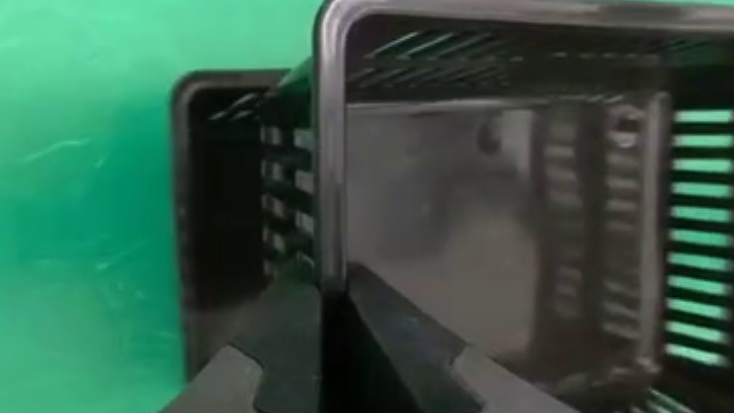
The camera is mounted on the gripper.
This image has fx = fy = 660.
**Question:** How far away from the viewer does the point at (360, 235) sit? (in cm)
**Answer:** Around 18.4 centimeters.

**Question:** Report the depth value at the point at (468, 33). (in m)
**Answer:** Around 0.119 meters.

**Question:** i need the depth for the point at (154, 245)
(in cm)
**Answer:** Around 19.4 centimeters.

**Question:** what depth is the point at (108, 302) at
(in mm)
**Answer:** Around 188 millimeters.

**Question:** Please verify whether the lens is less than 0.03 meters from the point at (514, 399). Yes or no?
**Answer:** No.

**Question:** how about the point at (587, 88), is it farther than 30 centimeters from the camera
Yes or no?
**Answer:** No.

